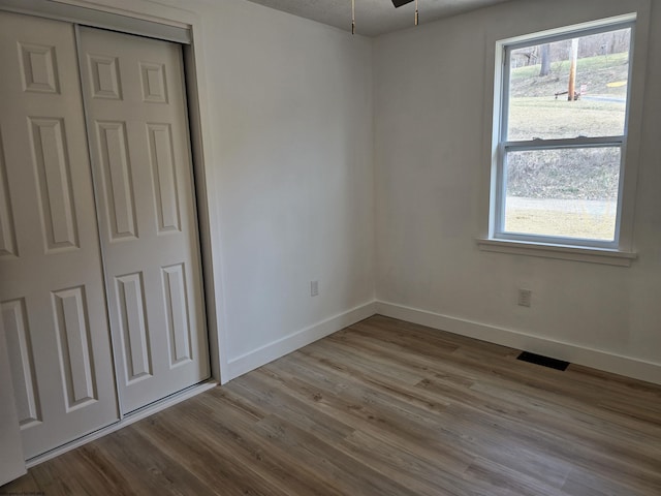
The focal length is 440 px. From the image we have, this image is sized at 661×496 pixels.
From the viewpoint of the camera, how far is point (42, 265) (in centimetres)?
212

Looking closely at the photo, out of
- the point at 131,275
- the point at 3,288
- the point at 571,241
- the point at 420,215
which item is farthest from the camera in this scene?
the point at 420,215

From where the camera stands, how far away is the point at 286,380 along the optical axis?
292cm

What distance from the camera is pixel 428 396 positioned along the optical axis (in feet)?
8.82

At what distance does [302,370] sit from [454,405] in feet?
3.41

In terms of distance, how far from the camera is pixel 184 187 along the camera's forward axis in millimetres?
2676

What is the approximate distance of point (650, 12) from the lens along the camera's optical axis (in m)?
2.49

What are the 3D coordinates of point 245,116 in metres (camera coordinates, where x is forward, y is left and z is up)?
(2.88, 0.55, 0.85)

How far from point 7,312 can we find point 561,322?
3.26 m

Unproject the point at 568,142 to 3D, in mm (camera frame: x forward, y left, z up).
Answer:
(2939, -1576, 701)

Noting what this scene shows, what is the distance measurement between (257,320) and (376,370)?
35.1 inches

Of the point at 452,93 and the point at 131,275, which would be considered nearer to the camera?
the point at 131,275

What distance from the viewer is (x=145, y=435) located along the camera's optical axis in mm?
2371

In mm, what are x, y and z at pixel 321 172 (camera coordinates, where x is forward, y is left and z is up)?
(3473, 69, 594)

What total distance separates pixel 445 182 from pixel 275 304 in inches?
63.9

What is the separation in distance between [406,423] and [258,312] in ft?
4.13

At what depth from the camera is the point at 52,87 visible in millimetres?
2102

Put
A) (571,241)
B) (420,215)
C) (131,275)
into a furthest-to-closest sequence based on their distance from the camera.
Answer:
(420,215), (571,241), (131,275)

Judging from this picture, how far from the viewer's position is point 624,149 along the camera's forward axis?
8.89ft

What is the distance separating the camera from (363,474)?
203 cm

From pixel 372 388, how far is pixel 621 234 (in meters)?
1.82

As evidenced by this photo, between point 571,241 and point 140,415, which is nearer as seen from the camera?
point 140,415

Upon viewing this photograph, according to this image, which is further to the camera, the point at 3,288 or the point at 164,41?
the point at 164,41
